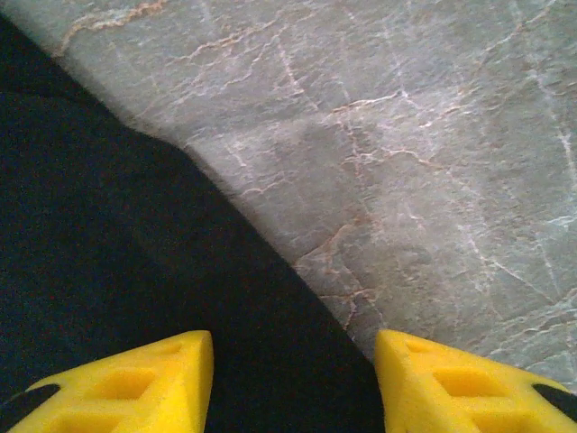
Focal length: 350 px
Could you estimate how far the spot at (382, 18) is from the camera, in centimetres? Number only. 9
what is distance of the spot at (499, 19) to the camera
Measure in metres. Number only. 0.08
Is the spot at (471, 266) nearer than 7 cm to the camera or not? No.
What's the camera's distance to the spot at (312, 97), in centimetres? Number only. 9
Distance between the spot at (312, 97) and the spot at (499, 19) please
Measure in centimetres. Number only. 5
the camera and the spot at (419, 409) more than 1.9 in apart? Yes.
